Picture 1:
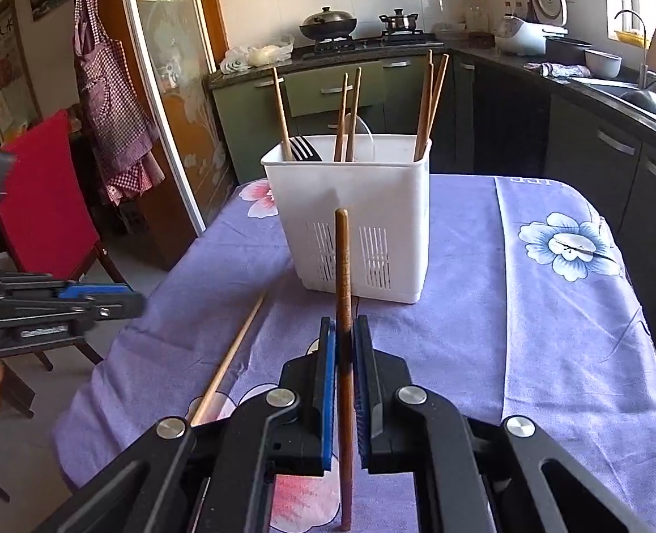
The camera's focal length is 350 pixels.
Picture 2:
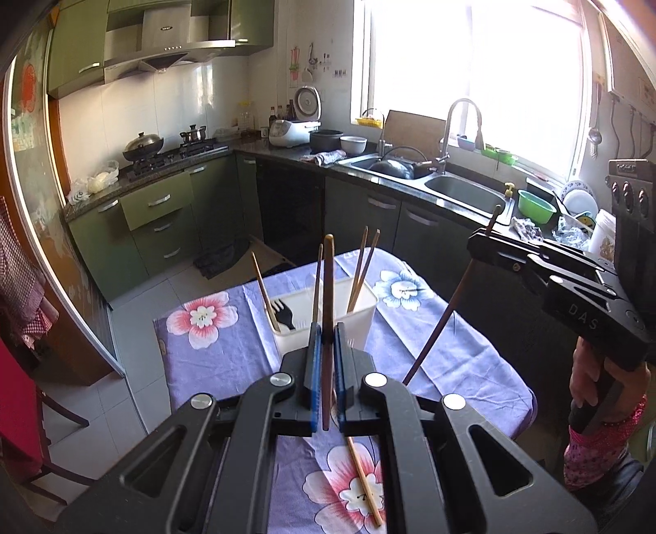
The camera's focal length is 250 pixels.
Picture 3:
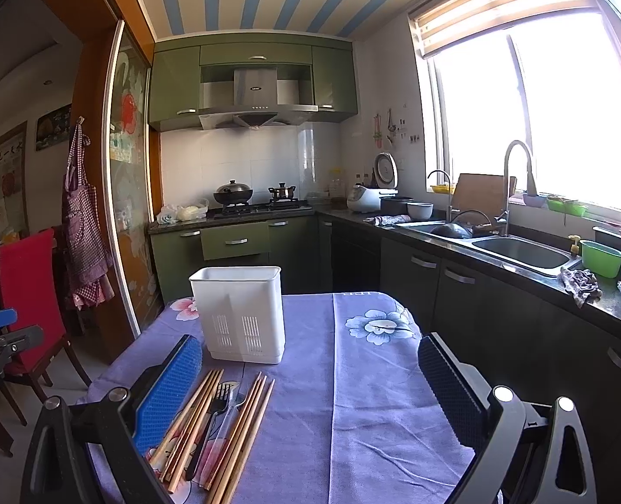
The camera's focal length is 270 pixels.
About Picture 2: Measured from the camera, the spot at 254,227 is one hundred eighty-seven centimetres away.
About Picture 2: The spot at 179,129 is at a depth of one hundred sixty-two centimetres.
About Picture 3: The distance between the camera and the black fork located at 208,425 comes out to twenty-eight centimetres.
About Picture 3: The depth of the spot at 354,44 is one hundred ninety-five centimetres.
